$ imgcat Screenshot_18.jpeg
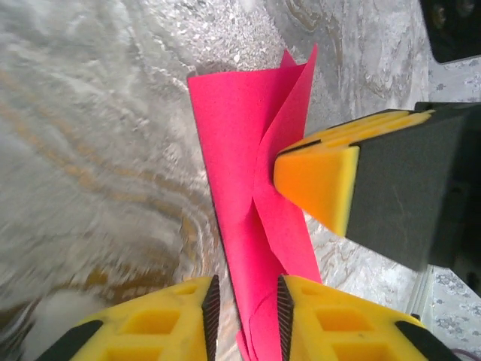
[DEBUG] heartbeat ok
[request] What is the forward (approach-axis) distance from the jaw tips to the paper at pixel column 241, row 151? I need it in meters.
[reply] 0.042 meters.
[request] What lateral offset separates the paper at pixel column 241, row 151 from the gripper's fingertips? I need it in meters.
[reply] 0.003 meters left.
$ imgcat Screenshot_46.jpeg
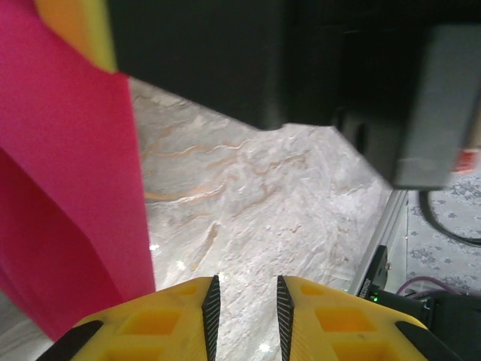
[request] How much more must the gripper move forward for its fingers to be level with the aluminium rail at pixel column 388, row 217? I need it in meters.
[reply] 0.328 meters.
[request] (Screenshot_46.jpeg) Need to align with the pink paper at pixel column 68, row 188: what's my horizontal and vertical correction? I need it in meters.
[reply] 0.053 meters left / 0.032 meters up.
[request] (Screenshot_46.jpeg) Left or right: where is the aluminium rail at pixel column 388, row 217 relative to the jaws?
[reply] Right.
